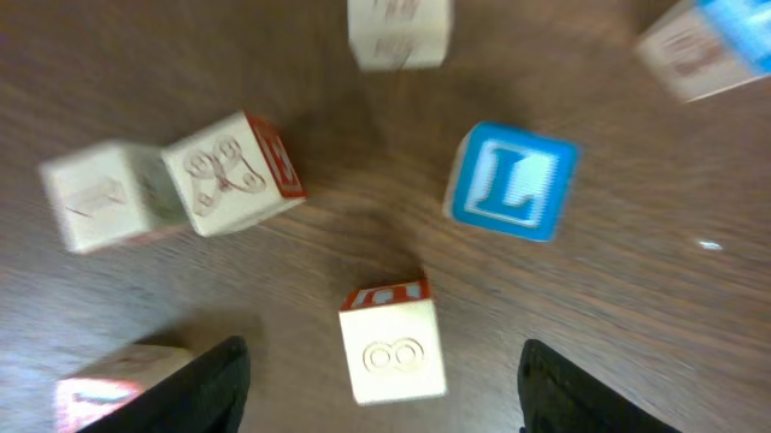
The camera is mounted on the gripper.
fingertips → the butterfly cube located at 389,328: 2.7 cm
